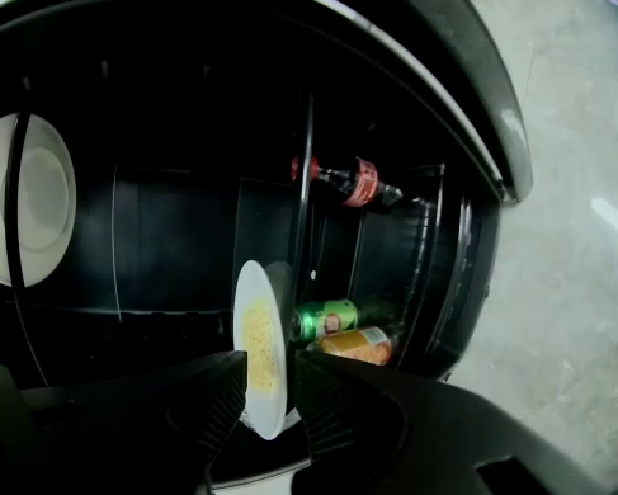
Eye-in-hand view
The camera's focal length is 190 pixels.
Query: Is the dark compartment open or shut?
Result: Open
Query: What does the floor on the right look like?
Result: The floor is pale grey and slightly shiny, with a mottled pattern.
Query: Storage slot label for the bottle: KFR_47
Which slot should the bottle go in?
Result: The bottle should go in slot KFR_47.
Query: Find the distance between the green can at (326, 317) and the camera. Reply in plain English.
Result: Roughly 28.5 cm from the viewpoint.
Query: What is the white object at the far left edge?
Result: Plate
